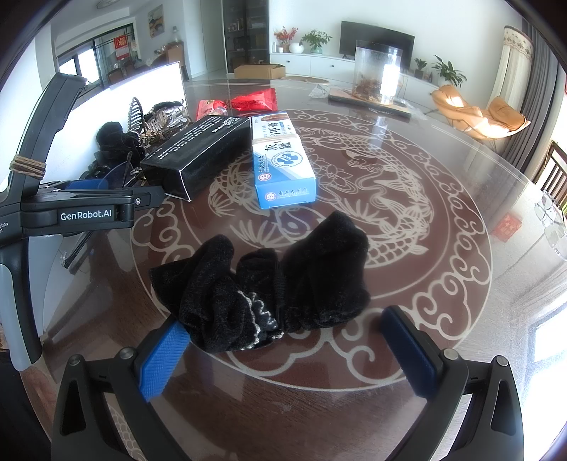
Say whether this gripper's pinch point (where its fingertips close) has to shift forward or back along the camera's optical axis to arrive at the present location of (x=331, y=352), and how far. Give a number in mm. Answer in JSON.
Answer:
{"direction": "back", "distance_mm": 29}

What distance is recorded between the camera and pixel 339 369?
9.5cm

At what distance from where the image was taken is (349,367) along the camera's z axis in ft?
0.312

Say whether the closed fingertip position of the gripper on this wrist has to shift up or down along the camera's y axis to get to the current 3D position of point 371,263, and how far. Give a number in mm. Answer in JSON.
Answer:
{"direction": "up", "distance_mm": 23}

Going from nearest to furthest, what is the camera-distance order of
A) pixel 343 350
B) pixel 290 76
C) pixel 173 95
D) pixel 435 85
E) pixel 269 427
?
pixel 269 427
pixel 343 350
pixel 173 95
pixel 435 85
pixel 290 76

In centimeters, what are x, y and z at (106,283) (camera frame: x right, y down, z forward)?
(-13.6, 3.0, 11.9)

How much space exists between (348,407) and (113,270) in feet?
0.585

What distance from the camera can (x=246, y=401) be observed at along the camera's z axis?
0.279 feet

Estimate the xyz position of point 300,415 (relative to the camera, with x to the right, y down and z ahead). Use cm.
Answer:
(0.6, 8.3, 8.1)

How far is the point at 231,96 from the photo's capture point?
13.68 inches

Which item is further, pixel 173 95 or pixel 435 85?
pixel 435 85

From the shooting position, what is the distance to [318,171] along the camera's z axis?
0.188 meters

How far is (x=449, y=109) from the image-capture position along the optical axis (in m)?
1.098

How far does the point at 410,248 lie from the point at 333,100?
31.8 cm

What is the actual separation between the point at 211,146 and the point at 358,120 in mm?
223

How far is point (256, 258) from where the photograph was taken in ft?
0.331

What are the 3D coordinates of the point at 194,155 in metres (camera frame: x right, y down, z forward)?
(-0.071, -0.067, 0.146)

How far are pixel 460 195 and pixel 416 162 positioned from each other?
0.212 ft

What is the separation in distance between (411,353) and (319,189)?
0.137m

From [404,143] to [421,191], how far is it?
104mm

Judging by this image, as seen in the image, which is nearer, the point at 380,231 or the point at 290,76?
the point at 380,231

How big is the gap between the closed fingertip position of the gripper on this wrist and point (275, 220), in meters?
0.057

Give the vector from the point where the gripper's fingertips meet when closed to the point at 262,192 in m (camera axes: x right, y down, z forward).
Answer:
(-0.018, -0.070, 0.013)

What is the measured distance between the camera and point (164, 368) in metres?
0.067

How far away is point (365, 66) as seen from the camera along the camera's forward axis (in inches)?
10.63

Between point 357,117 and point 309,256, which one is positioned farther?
point 357,117

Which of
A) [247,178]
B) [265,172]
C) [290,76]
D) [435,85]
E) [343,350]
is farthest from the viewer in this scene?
[290,76]
